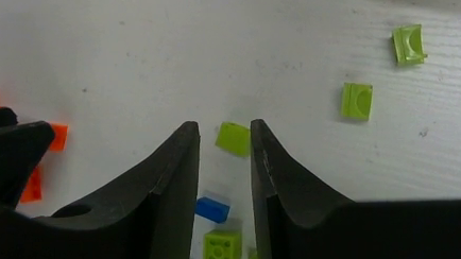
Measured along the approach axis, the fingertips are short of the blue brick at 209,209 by 0.2 inches.
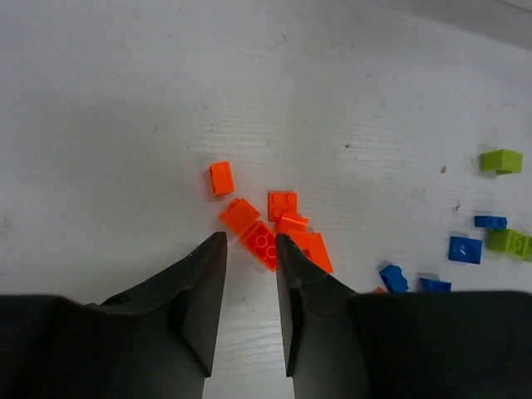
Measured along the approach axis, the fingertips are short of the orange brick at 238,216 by 0.7 inches.
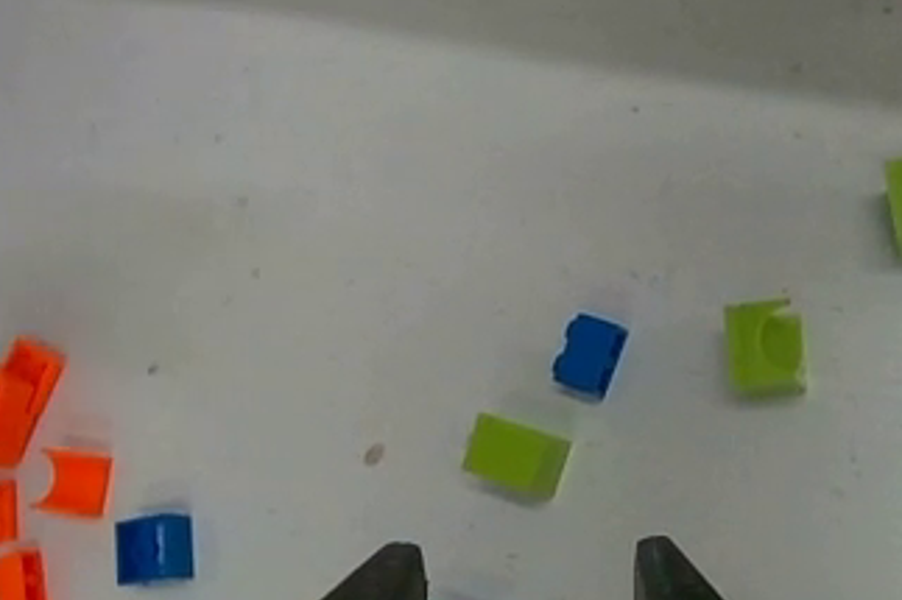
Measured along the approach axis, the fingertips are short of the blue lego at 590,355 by 3.1 inches.
